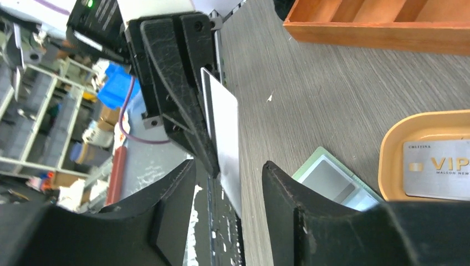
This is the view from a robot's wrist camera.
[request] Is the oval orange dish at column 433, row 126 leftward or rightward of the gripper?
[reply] Right.
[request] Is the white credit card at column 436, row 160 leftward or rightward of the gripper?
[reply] Right.
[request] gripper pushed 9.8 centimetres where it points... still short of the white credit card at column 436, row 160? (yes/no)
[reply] No.
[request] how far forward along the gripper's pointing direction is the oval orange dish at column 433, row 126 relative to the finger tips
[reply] 76 millimetres.
